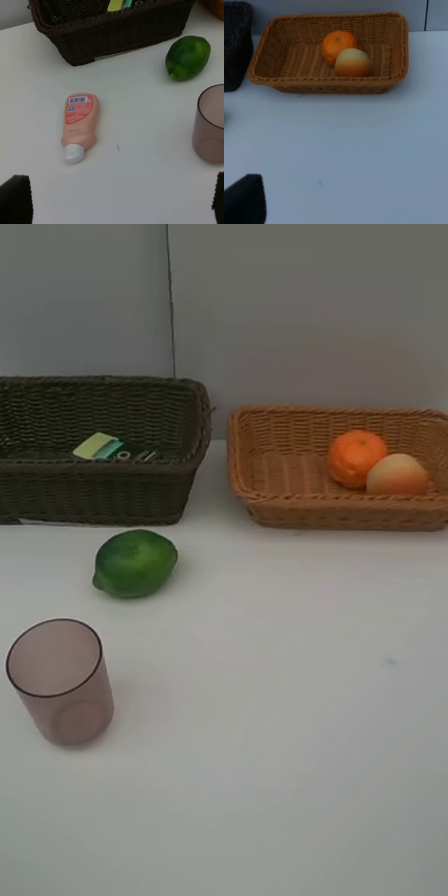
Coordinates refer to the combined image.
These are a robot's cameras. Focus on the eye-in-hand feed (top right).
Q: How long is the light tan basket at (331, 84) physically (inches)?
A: It's 11.7 inches long.
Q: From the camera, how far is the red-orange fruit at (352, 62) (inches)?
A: 19.8 inches or so.
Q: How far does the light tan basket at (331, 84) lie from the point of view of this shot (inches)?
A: The camera is 19.6 inches from the light tan basket at (331, 84).
